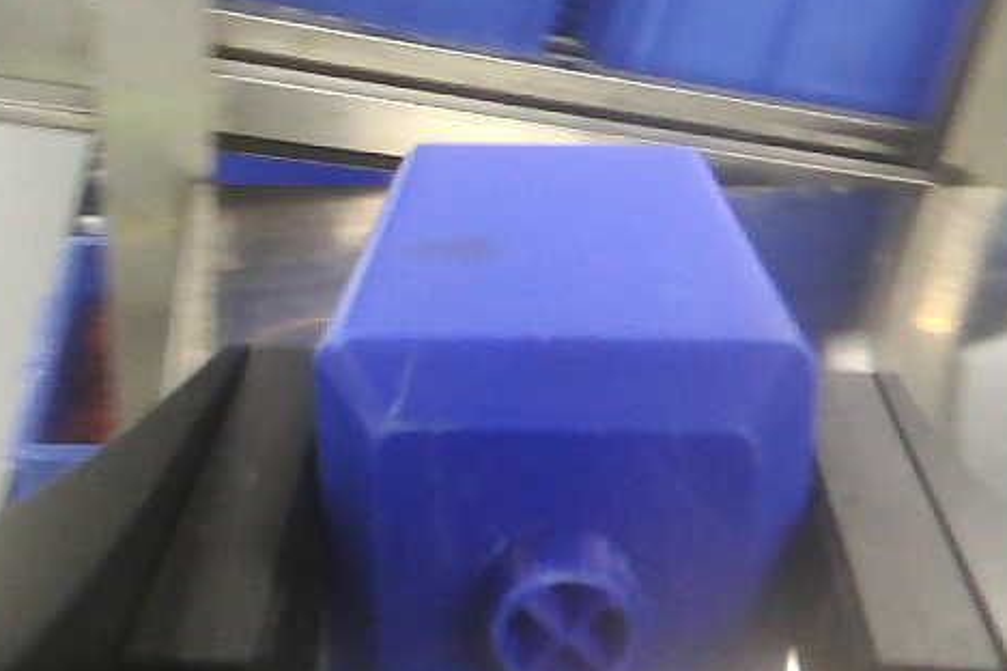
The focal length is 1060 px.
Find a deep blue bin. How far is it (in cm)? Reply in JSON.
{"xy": [566, 366], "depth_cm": 8.5}
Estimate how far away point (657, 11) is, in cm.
78.4
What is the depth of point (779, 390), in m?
0.086
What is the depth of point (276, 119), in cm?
66.6
